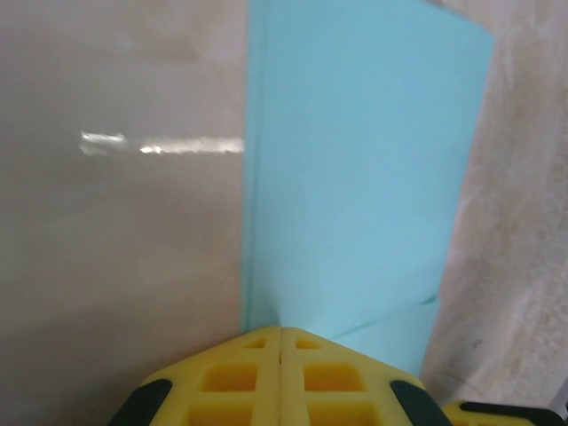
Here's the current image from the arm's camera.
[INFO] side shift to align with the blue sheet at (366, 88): 2.3 centimeters to the right
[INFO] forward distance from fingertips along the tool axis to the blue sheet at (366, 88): 3.0 centimeters
